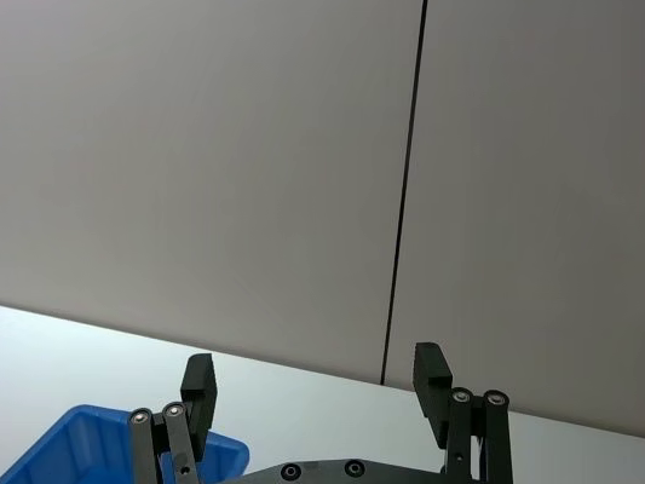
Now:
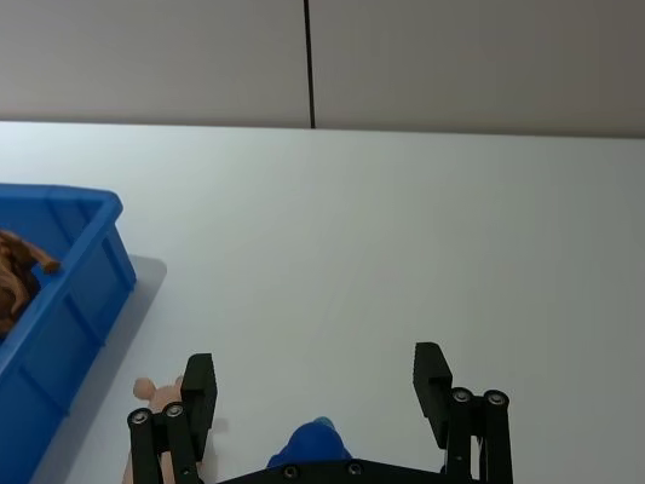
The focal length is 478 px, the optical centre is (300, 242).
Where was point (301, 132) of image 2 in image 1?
[372, 386]
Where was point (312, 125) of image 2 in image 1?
[382, 380]
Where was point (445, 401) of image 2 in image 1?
on the gripper
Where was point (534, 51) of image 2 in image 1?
[565, 357]
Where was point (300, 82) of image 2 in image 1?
[376, 347]
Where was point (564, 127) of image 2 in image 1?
[592, 416]
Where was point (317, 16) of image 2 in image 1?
[397, 306]
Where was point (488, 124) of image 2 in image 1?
[527, 403]
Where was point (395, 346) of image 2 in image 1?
out of view
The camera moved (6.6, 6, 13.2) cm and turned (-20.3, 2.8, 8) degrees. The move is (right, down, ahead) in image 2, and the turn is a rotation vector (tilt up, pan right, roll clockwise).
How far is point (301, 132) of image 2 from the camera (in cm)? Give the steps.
Same point in image 1: (372, 386)
Lens distortion: small
Without the rotation = (372, 386) rotated by (20.3, -2.8, -8) degrees = (353, 203)
Disparity in y = 203 - 132 = 71 px
Pixels from centre = 203 - 242 = -39 px
Depth = (focal length * move down - pixels from centre * move ahead) / disparity = (478 * 6 - (-39) * 13.2) / 71 = (2868 - (-514.8)) / 71 = 3382.8 / 71 = 47.6 cm
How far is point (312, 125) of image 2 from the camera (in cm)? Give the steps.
Same point in image 1: (382, 380)
Lens distortion: small
Without the rotation = (382, 380) rotated by (20.3, -2.8, -8) degrees = (362, 197)
Disparity in y = 197 - 125 = 72 px
Pixels from centre = 197 - 242 = -45 px
Depth = (focal length * move down - pixels from centre * move ahead) / disparity = (478 * 6 - (-45) * 13.2) / 72 = (2868 - (-594)) / 72 = 3462 / 72 = 48.1 cm
